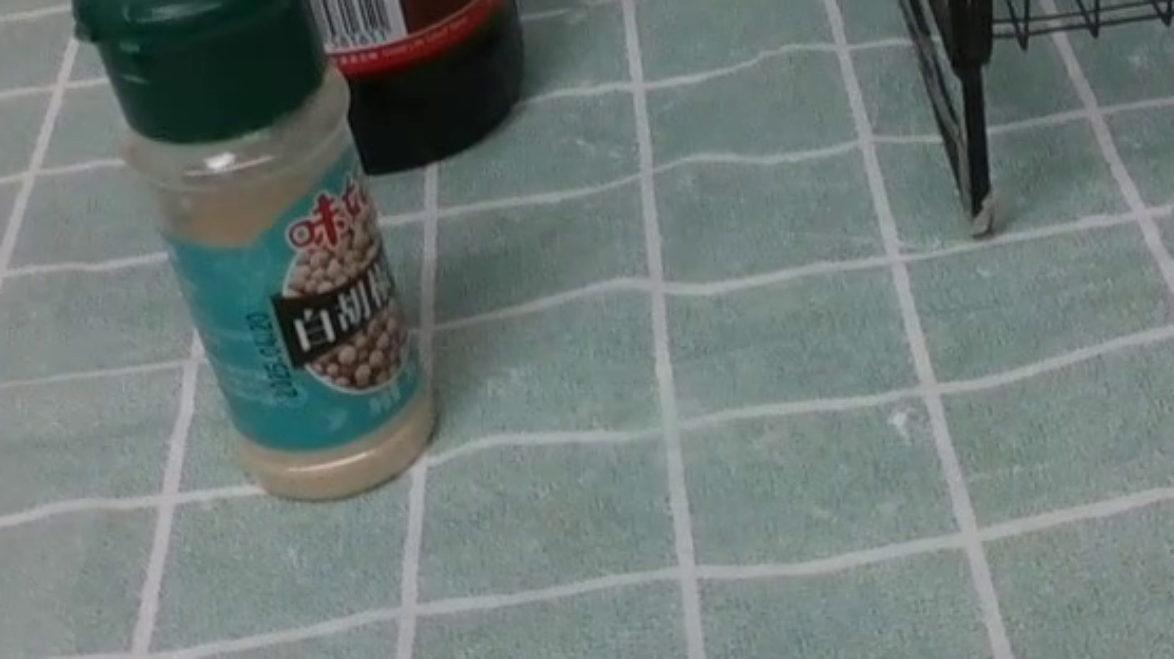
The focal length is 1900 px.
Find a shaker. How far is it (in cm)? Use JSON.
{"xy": [271, 205], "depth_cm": 30.9}
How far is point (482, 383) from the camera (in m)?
0.369
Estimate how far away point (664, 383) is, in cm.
36.1
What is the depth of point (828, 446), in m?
0.342
